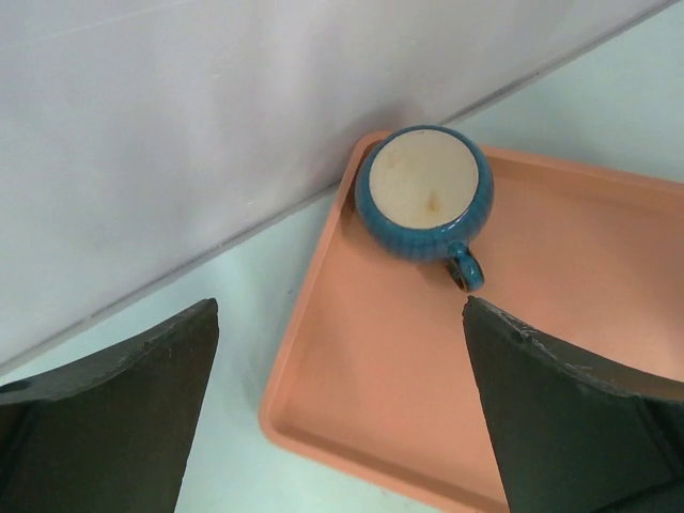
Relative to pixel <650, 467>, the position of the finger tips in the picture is higher.
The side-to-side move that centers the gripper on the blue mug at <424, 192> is 4.8 centimetres to the right.
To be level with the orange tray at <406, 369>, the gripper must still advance 3.4 centimetres.
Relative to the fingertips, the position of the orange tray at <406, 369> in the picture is lower.
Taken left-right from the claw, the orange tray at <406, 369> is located 4.4 centimetres to the right.
